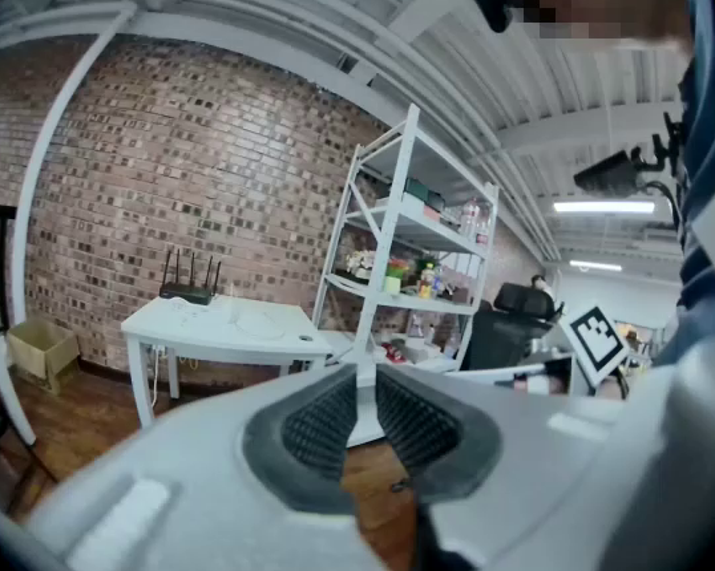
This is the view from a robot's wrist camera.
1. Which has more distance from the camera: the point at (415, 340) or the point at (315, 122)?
The point at (415, 340), I'd say.
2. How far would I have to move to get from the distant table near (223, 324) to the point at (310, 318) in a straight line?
Close to 691 mm.
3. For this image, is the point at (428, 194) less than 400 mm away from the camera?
no
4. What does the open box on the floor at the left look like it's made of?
It looks like it's made of cardboard.
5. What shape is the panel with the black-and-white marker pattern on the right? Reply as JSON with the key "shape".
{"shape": "square"}
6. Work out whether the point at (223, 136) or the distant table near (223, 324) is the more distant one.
The point at (223, 136), by depth.
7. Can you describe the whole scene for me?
This is an indoor workspace with a patterned brick wall, a wooden-looking floor and a white ceiling with exposed beams. A white table holding a black device with several antennas stands near the wall, beside a tall white shelving unit filled with assorted items. A gripper with dark, textured fingers fills the foreground, and there is a black office chair to the right.
